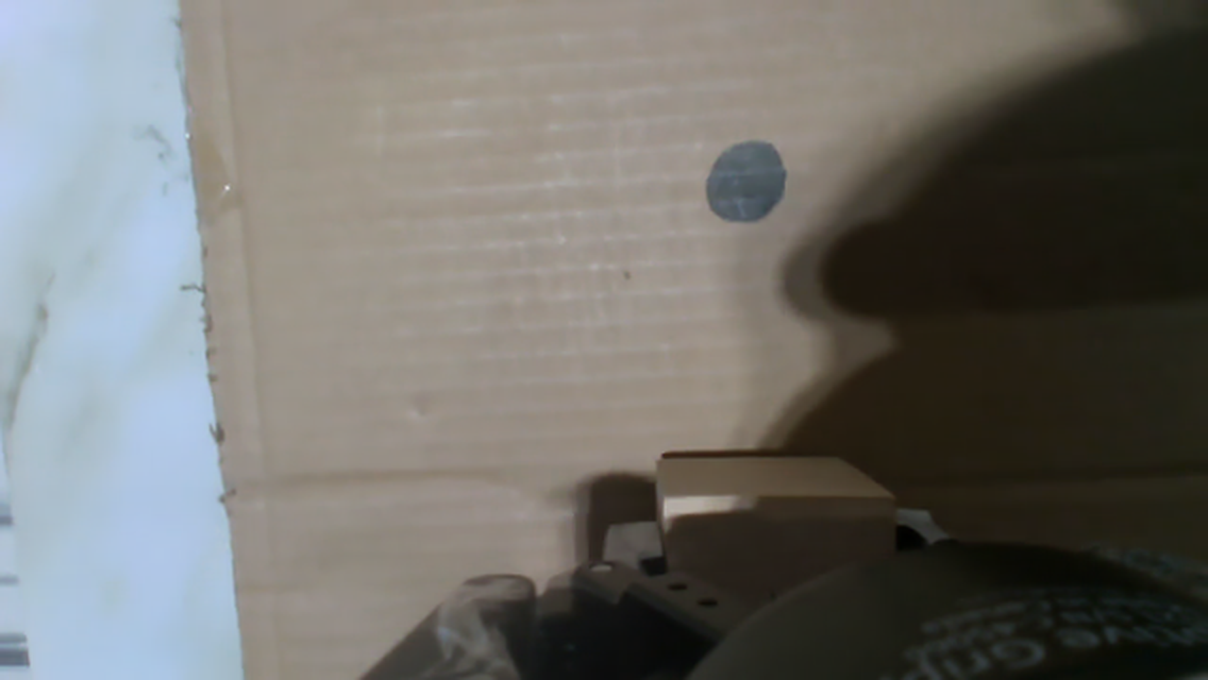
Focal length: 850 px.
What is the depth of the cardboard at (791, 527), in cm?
16.3
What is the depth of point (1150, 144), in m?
0.228
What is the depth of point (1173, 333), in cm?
23.1
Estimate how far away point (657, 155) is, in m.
0.237
